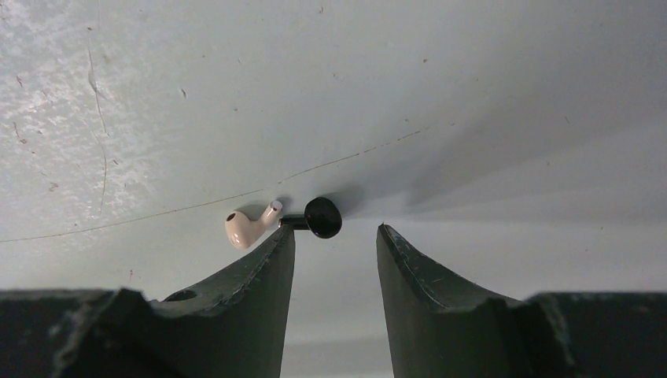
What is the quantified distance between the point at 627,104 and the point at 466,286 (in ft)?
0.302

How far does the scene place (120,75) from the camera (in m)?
0.118

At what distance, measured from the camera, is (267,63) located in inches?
4.40

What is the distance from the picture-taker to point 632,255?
0.165m

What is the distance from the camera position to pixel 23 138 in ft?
0.461

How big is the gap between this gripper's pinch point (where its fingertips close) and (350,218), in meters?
0.013

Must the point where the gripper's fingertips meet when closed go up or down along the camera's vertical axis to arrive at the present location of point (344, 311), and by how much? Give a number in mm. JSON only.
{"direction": "down", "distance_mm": 62}

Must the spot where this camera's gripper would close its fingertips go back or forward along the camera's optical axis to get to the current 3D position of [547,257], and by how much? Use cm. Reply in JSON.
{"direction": "forward", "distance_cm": 2.1}

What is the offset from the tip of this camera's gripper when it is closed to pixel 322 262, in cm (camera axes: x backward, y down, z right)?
(-3.6, 2.2, -0.7)

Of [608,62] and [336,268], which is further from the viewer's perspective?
[336,268]

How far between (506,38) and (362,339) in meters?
0.214

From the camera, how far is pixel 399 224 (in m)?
0.161

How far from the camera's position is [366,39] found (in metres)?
0.105

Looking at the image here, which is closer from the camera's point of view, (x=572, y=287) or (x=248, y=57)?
(x=248, y=57)

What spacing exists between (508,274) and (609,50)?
119 millimetres

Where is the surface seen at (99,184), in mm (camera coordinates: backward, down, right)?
(-156, -3, -110)

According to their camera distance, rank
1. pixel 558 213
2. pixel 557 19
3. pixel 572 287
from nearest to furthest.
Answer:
pixel 557 19, pixel 558 213, pixel 572 287

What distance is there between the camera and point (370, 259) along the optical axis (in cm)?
18.1

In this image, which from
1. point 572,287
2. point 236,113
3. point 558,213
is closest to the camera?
point 236,113

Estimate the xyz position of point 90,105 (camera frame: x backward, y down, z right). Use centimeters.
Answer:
(-12.7, -3.2, -9.3)

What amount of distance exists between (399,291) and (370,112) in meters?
0.063

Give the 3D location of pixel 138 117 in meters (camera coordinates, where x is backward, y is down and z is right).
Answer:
(-0.130, -0.028, -0.076)

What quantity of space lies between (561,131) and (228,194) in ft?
0.450

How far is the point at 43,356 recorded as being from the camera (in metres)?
0.030

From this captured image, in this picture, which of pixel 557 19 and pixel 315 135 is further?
pixel 315 135

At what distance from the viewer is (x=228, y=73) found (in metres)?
0.115

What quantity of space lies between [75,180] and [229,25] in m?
0.112
